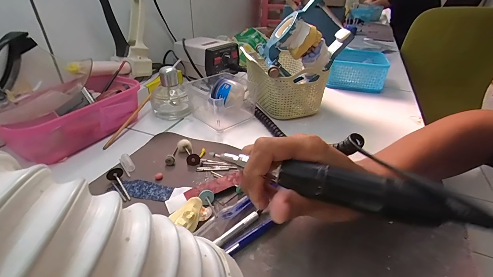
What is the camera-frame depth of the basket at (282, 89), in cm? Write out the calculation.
Opposite edges: (246, 73), (329, 73)
Physical span across the line of sight ≈ 16.3 cm
Span in the image = 329 - 246 = 83 px
Focal length ≈ 250 px
Depth = focal length * physical span / span in the image = 250 * 16.3 / 83 = 49.1 cm
